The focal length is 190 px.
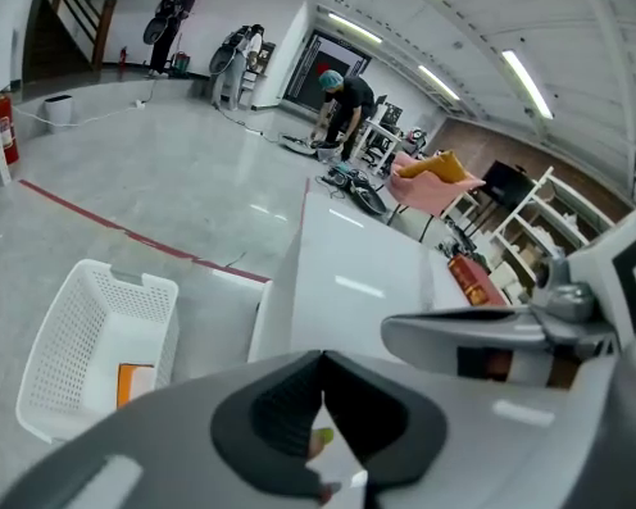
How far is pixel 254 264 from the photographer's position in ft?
2.491

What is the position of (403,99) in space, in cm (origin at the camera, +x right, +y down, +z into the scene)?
(219.7, -403.5, 399.1)

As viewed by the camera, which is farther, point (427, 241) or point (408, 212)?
point (408, 212)

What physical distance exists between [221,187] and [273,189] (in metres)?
0.359

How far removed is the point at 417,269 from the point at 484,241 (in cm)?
387.4

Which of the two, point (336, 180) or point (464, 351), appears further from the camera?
point (336, 180)

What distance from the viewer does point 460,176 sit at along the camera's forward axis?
1355mm

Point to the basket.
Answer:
(95,344)

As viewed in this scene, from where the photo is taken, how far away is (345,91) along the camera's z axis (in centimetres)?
182.4

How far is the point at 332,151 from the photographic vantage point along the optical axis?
220.3cm

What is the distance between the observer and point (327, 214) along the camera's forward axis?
0.371 metres

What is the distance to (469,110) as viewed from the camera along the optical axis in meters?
3.565

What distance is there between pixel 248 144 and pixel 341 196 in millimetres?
1048

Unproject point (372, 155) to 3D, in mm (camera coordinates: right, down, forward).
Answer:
(1256, -2291, 4113)

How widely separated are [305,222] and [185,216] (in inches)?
28.69

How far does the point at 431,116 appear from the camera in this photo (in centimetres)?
427.1

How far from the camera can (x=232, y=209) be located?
928mm

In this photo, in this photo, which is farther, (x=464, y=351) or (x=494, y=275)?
(x=494, y=275)
